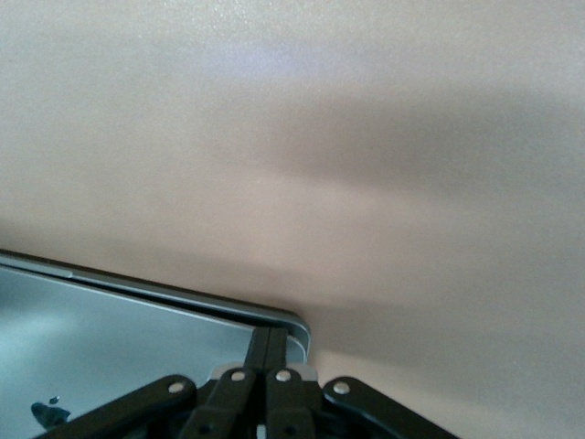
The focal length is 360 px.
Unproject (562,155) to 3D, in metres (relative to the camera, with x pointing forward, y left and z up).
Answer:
(0.131, -0.100, 0.025)

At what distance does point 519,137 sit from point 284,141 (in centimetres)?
8.9

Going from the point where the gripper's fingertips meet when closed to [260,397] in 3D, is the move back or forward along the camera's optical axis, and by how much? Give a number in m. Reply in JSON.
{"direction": "back", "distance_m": 0.039}

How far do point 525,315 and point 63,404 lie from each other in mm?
268

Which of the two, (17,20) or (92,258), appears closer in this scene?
(17,20)

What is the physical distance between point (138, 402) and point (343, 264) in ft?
0.315

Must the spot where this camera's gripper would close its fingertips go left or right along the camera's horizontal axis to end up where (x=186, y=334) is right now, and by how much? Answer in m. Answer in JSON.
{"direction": "left", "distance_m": 0.045}

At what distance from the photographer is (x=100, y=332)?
19.2 centimetres

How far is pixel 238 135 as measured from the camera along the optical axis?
0.482 ft

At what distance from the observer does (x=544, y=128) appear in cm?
12.8

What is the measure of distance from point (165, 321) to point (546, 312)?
18.0cm

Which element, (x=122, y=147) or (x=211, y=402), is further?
(x=122, y=147)

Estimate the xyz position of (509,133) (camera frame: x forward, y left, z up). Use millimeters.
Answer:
(131, -80, 33)

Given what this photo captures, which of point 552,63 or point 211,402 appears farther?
point 552,63

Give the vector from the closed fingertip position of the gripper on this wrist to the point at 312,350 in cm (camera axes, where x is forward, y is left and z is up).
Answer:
(1.9, -2.0, -0.7)

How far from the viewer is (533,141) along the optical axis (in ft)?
0.428

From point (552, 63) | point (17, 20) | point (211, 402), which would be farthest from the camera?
point (17, 20)

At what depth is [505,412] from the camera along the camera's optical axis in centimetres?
18.0

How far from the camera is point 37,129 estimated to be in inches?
6.30

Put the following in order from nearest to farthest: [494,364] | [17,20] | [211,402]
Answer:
[211,402], [17,20], [494,364]

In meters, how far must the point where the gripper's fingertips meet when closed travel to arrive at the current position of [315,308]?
0.029

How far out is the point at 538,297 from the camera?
0.153 meters

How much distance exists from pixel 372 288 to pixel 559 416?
11.8 centimetres

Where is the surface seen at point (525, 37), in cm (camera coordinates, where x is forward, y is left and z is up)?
(11.9, -7.8, 6.2)

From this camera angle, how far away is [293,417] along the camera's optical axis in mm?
90

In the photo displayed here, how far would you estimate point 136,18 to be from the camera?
0.136 metres

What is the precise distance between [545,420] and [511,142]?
0.146 meters
